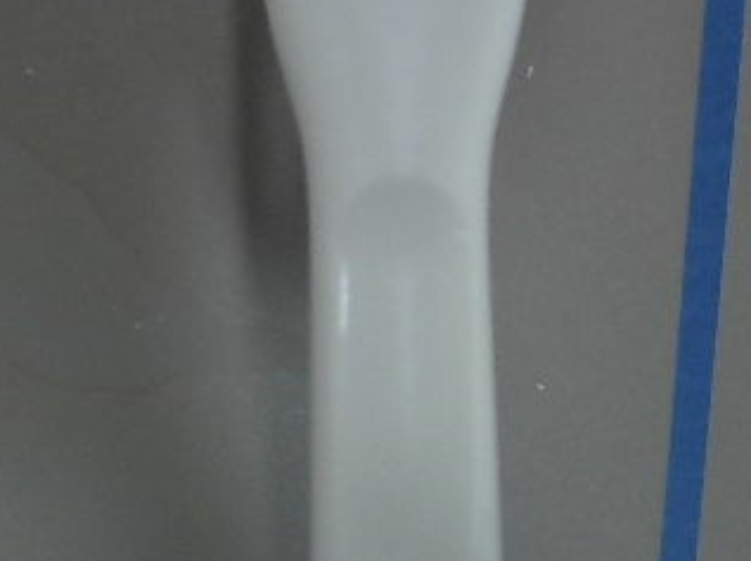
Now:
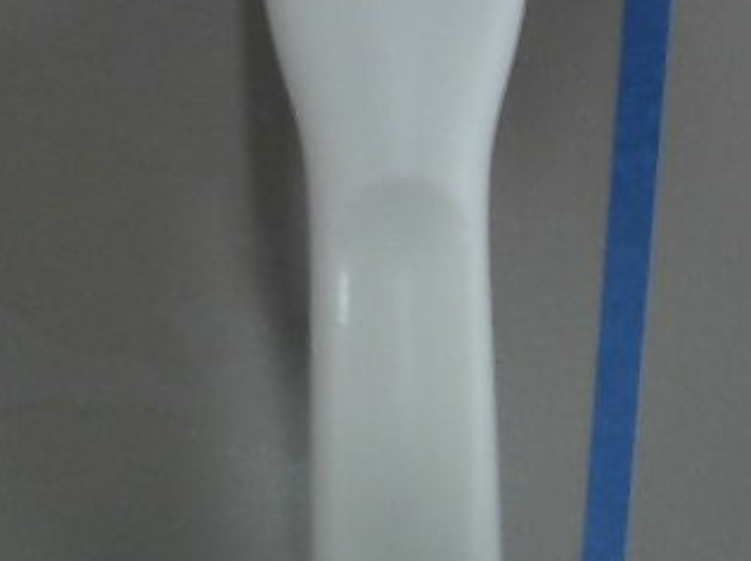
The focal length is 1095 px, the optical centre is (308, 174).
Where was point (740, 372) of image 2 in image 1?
out of view
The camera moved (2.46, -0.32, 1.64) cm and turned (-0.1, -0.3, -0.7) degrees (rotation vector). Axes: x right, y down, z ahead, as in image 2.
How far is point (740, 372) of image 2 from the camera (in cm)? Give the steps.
Match in image 1: out of view, so can't triangulate
Estimated depth ≈ 24.7 cm
